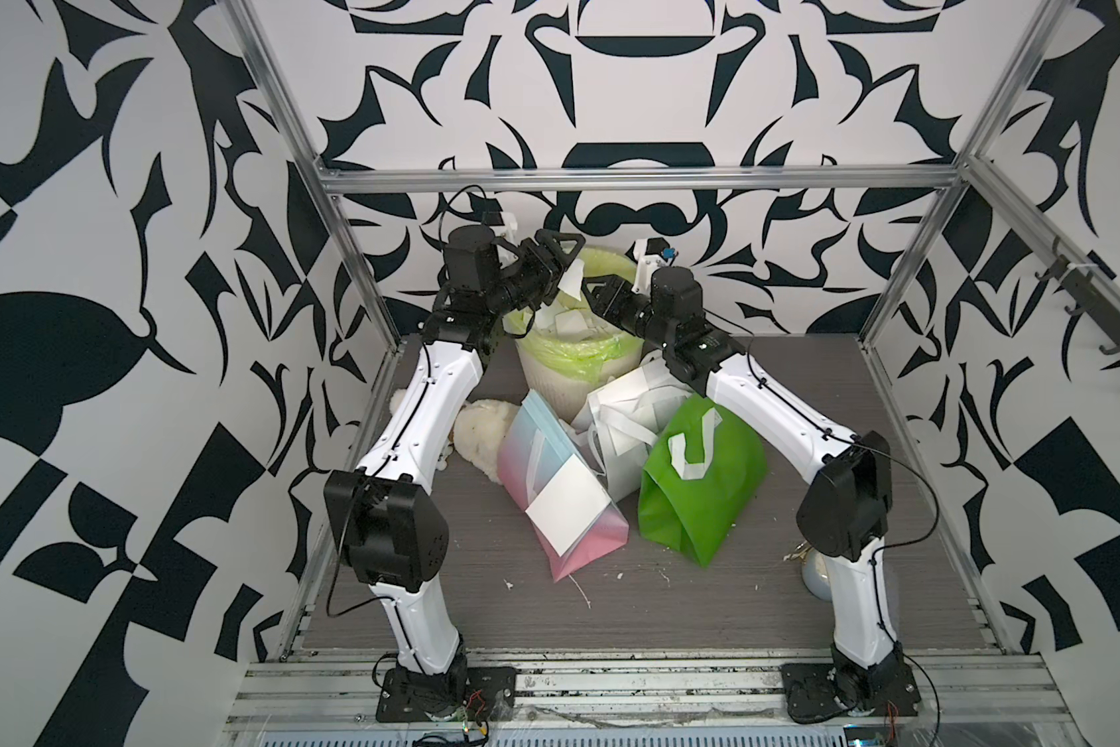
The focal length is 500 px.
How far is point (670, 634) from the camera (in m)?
0.815
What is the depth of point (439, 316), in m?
0.611
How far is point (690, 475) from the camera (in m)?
0.781
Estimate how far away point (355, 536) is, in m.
0.487
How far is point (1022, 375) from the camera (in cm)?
82.6
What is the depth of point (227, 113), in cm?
77.8
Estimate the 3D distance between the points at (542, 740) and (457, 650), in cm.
19.3
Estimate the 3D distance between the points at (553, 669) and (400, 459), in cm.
48.4
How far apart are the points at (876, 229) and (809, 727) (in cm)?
94.3
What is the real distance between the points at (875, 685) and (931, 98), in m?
0.942
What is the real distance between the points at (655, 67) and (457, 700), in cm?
100.7
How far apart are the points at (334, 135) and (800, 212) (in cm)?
90.9
